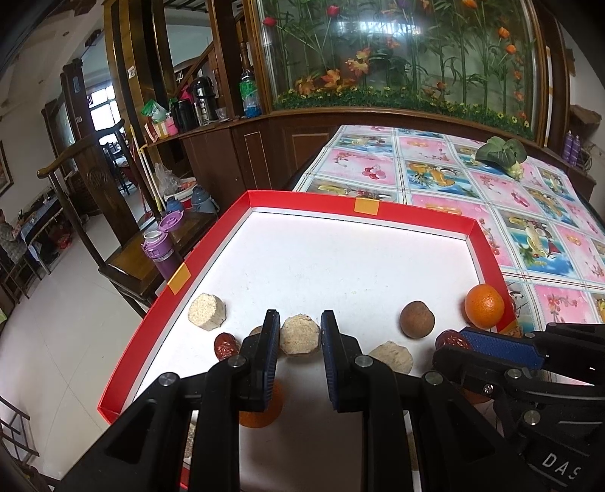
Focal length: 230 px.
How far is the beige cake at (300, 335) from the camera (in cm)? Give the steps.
Actual size ≈ 2.1 cm
Edge pixels: (300, 313), (300, 355)
Apparent size = 355 - 313 = 42 px
Depth = focal length × actual size / apparent size = 230 × 2.1 / 42 = 11.5 cm
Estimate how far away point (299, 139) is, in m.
1.289
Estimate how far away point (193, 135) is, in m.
1.269
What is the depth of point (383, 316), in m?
0.157
